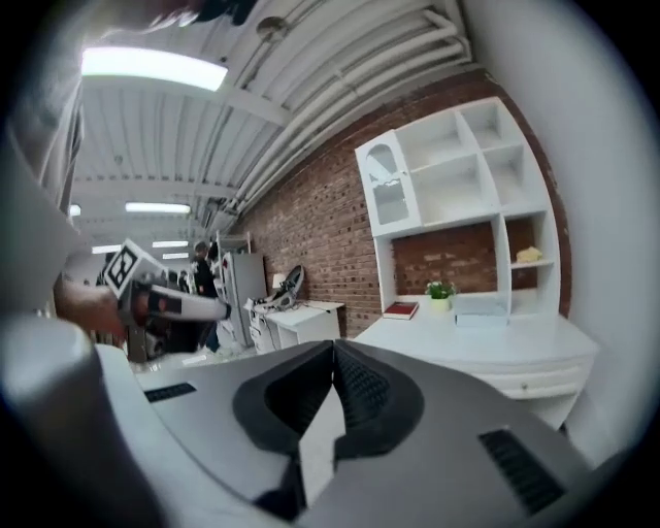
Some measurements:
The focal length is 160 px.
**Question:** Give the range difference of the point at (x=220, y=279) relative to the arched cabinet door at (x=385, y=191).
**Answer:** 1.60m

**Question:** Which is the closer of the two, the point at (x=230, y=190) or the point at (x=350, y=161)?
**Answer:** the point at (x=350, y=161)

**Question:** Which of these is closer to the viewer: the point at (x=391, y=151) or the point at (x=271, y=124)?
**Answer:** the point at (x=391, y=151)

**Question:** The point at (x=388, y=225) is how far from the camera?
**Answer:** 0.87m

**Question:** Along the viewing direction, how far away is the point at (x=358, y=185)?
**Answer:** 1.33m

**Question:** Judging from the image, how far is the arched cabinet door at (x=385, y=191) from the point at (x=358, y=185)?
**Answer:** 0.55m

